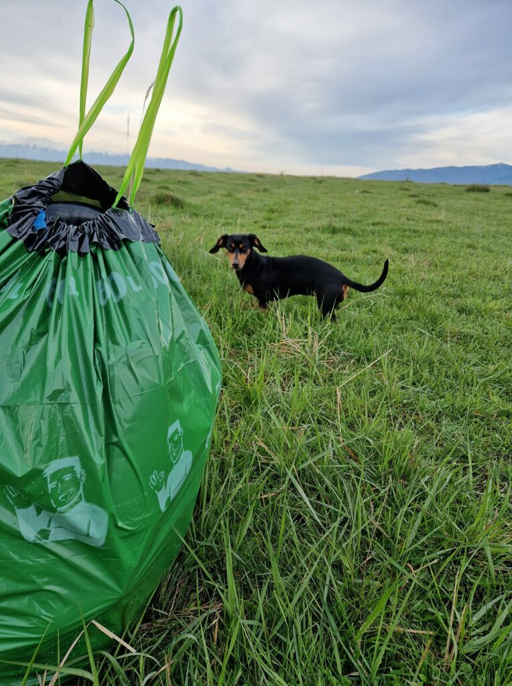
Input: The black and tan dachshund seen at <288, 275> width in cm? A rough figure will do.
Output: Roughly 18 centimeters.
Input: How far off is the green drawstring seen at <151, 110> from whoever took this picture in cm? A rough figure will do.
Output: Roughly 49 centimeters.
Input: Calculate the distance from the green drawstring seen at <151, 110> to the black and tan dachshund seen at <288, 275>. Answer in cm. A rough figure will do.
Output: Roughly 86 centimeters.
